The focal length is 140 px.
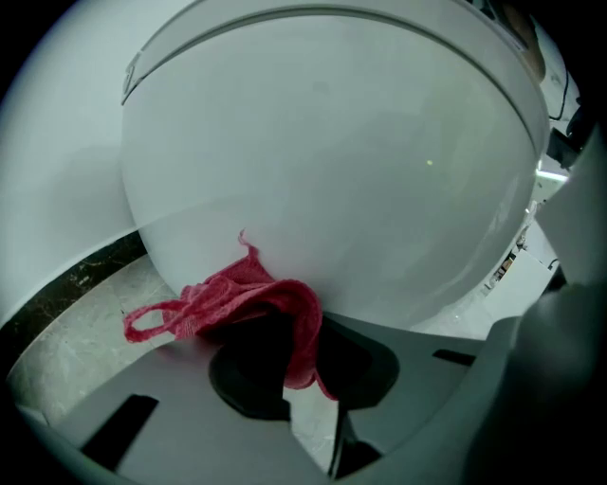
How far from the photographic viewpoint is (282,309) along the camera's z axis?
97 millimetres

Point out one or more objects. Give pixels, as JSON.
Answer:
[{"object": "red cloth", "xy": [242, 302]}, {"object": "curved white bowl", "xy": [332, 161]}]

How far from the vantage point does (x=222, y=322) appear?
0.272 feet

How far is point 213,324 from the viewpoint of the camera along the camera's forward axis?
3.16 inches

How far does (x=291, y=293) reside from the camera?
0.10 m
